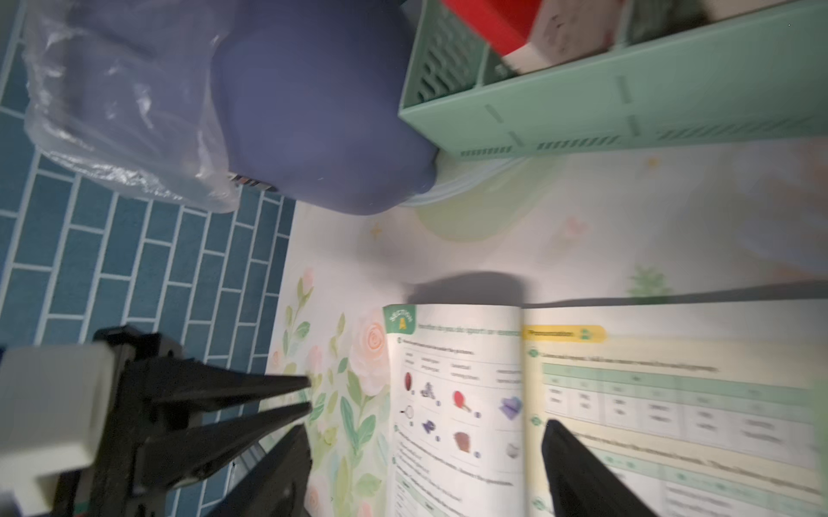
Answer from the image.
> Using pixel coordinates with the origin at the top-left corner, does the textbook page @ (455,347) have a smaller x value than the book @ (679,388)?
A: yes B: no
A
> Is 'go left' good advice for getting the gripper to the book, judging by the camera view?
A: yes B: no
B
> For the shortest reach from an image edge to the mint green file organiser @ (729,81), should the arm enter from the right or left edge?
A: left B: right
B
